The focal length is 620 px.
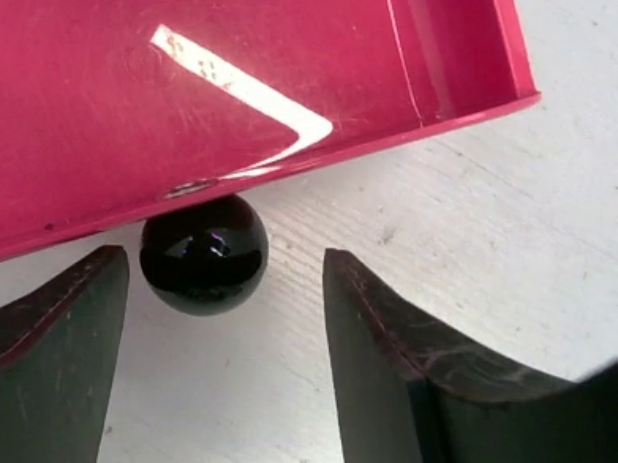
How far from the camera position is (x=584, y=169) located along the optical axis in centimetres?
24.6

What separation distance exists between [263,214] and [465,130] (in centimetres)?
8.3

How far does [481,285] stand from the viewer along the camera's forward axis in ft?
0.77

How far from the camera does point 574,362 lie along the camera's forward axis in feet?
0.79

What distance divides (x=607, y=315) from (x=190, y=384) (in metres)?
0.16

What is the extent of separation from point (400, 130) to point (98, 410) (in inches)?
5.72

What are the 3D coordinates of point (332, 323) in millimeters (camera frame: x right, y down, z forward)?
(5, 20, 139)

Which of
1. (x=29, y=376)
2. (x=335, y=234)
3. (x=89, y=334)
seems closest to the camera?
(x=29, y=376)

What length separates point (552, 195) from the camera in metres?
0.24

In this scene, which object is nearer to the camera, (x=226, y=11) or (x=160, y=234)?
(x=160, y=234)

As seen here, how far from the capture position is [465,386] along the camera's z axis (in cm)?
7.1

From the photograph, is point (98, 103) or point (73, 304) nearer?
point (73, 304)

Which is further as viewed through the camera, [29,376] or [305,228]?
[305,228]

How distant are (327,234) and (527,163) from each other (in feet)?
0.27

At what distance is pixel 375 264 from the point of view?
229 mm

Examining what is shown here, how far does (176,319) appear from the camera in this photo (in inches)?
8.43

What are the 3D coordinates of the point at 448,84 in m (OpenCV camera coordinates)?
(0.049, -0.052, 0.224)

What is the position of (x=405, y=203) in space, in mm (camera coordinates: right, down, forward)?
(35, -11, 232)

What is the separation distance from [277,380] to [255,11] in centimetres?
12.9

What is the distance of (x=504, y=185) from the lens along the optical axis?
24.0 cm

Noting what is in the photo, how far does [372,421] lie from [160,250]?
0.07m

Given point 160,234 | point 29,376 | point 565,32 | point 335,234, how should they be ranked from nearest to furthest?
point 29,376, point 160,234, point 335,234, point 565,32

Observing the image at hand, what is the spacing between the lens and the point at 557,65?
0.25 meters
